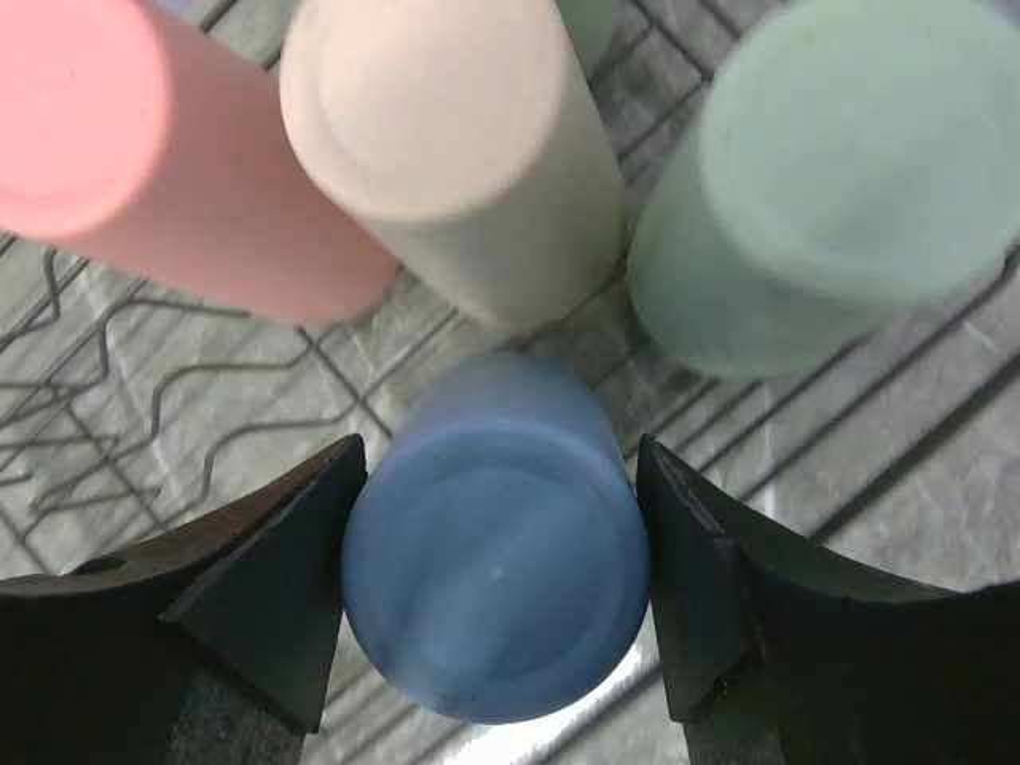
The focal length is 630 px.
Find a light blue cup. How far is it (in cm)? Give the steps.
Pixel: (494, 561)
Edge pixels: (342, 591), (634, 497)
Size in the image = sqrt((634 - 342)^2 + (591 - 497)^2) = 307 px
True size ≈ 5.7 cm
Depth = focal length * true size / size in the image = 630 * 5.7 / 307 = 11.7 cm
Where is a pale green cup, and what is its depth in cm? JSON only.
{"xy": [837, 190], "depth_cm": 11.1}
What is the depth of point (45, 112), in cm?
13.5
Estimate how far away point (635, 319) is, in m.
0.268
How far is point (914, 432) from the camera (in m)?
0.255
